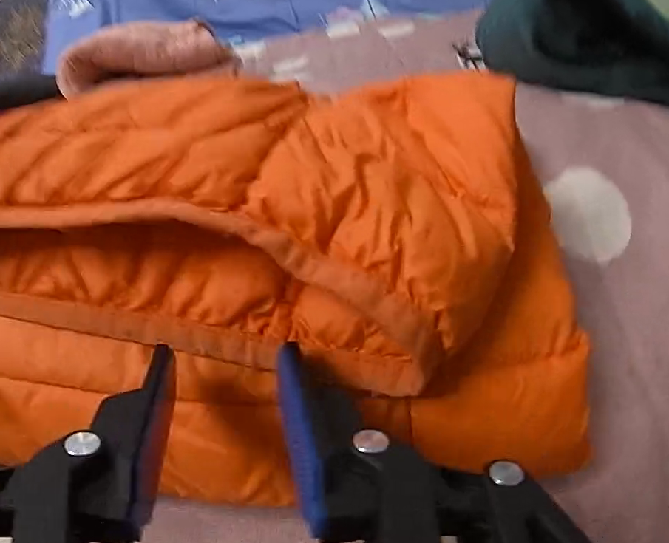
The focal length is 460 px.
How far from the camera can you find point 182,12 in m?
1.03

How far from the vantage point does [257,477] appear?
134 mm

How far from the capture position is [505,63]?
45.2 cm

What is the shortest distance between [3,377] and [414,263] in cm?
15.1

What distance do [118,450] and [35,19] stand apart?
1.54 meters

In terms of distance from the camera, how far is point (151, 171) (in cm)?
13.3

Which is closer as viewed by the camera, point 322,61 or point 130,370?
point 130,370

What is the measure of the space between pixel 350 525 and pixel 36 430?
0.13 m

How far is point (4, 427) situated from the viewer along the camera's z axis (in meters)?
0.13

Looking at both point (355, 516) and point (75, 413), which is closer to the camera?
point (355, 516)

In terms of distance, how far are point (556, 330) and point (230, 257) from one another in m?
0.11

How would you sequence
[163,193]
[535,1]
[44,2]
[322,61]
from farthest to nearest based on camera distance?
[44,2]
[322,61]
[535,1]
[163,193]

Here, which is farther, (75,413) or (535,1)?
(535,1)

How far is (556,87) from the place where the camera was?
378 millimetres

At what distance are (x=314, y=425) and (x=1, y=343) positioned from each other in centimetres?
12.7

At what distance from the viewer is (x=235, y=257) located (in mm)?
135

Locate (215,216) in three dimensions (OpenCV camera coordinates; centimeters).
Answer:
(-3.3, -1.5, 12.3)

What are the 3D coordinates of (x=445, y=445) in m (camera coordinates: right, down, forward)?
(0.036, 0.053, 0.130)

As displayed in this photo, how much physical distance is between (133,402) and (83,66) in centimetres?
49.6

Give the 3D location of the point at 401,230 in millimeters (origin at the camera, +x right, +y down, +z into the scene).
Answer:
(19, -11, 124)

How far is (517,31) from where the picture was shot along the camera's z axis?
37.2cm

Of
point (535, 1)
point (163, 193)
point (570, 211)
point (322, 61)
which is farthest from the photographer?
point (322, 61)

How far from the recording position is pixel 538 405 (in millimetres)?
131
